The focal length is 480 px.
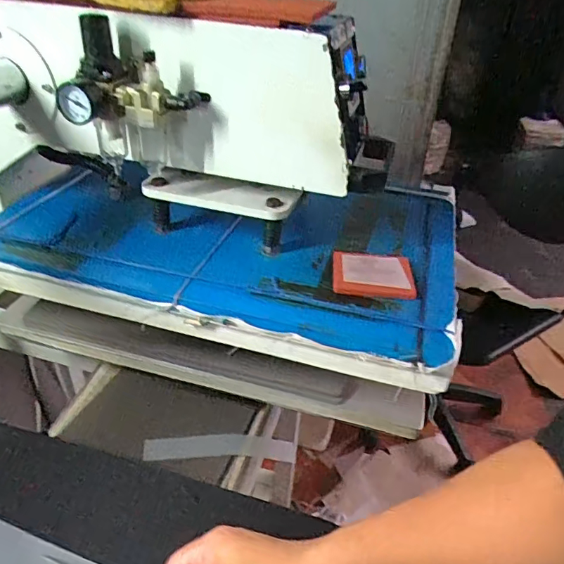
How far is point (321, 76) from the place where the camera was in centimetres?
47.3

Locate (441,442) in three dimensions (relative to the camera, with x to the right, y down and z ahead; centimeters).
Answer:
(50.3, 50.7, 151.6)

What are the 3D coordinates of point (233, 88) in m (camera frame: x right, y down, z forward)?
(-0.050, -0.201, 0.501)

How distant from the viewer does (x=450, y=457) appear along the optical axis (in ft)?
4.885

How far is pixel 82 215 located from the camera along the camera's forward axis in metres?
0.637

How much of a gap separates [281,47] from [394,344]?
0.311 meters

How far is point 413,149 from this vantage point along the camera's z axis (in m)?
1.990

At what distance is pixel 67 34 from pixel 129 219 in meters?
0.219

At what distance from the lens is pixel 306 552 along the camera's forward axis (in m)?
0.329

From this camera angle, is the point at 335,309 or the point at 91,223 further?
the point at 91,223

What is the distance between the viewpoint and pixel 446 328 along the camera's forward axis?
1.639 feet

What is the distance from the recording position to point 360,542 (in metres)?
0.330

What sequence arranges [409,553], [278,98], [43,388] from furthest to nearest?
[43,388] → [278,98] → [409,553]

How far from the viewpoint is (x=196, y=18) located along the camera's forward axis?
473mm

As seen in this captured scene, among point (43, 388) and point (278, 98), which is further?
point (43, 388)

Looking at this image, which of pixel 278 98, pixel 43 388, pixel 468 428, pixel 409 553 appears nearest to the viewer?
pixel 409 553

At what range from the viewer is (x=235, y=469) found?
0.607 m

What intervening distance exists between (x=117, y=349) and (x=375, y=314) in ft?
1.146

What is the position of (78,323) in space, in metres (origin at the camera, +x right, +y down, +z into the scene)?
(-0.275, 0.056, 0.650)

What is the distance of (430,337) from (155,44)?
0.418 meters

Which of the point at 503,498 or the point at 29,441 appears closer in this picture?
the point at 503,498

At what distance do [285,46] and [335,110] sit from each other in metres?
0.078

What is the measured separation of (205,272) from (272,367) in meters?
0.146
